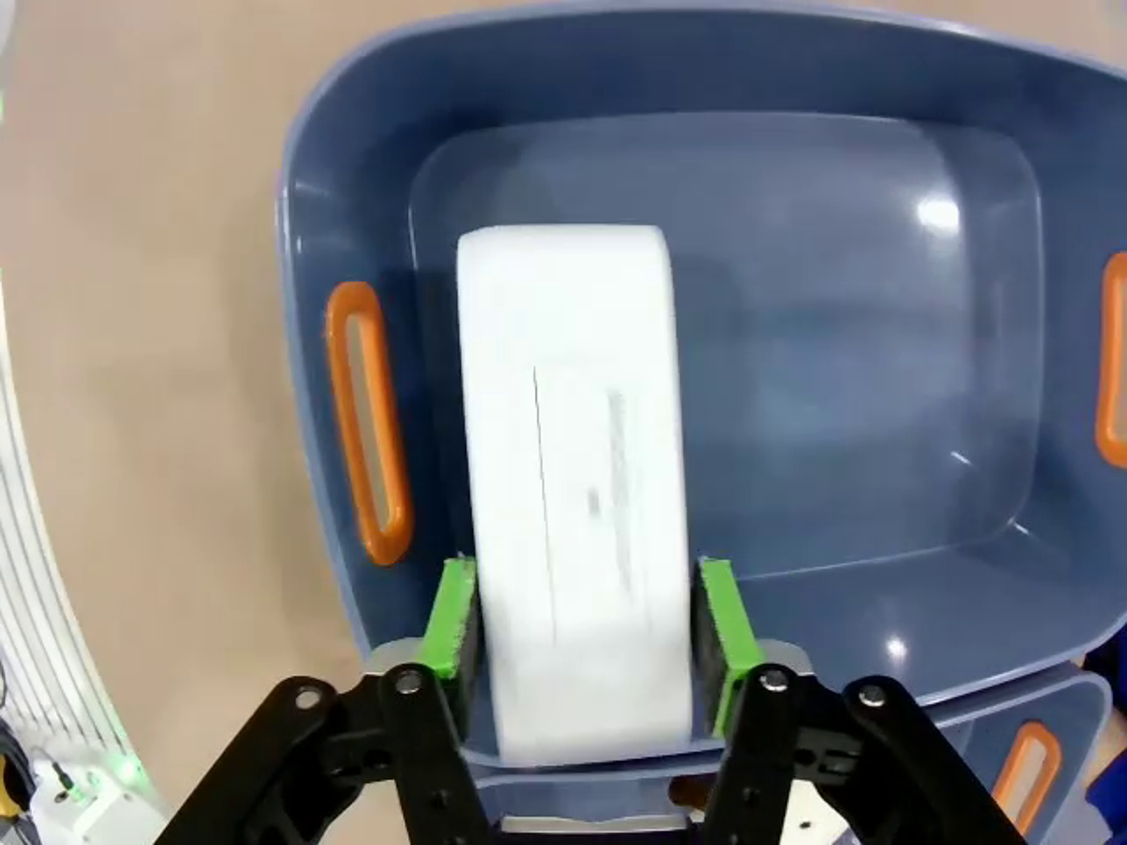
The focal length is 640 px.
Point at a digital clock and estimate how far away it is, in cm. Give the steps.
Pixel: (574, 476)
Opposite edges: (470, 499), (684, 487)
Span in the image = sqrt((684 - 470)^2 + (499 - 487)^2) = 214 px
True span: about 4.5 cm
Depth = focal length * true span / span in the image = 640 * 4.5 / 214 = 13.5 cm
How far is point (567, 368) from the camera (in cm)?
13.1
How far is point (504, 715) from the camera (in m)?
0.132
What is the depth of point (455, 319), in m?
0.227
